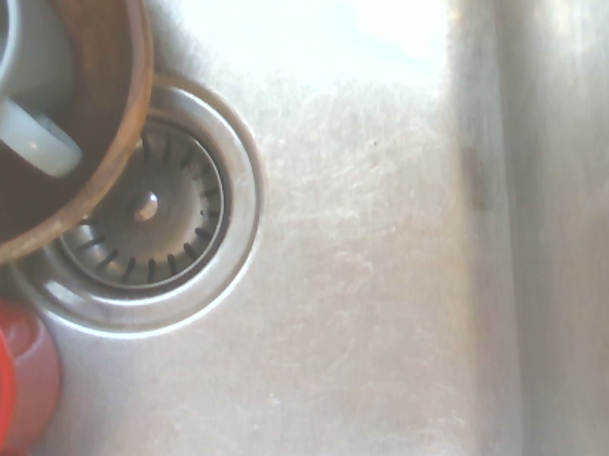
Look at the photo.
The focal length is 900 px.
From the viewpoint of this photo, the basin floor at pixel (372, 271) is 41 centimetres away.
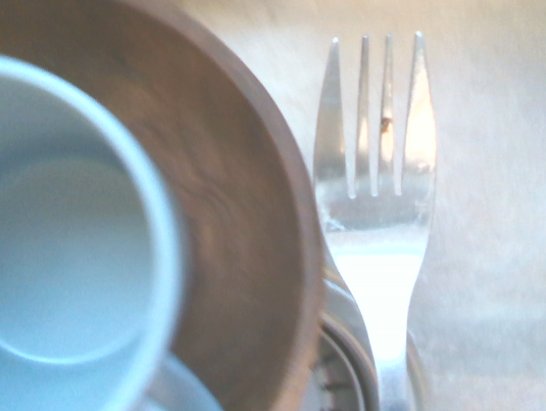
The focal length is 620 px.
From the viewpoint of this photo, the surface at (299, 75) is 23 centimetres away.
